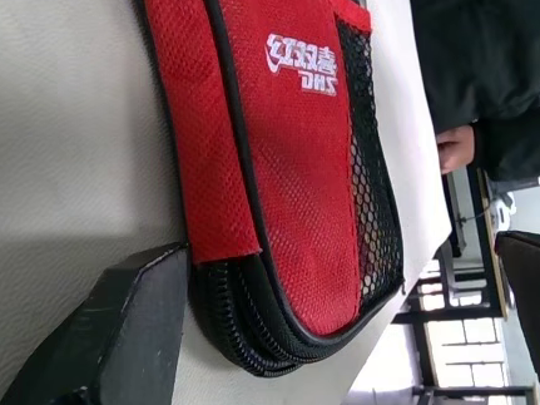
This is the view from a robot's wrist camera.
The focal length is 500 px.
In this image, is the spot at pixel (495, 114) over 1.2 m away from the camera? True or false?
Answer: false
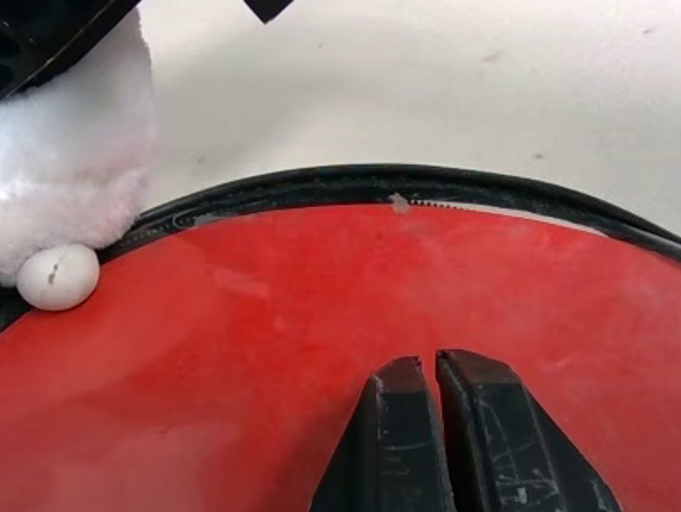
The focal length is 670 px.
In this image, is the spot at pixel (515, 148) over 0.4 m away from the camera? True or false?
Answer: false
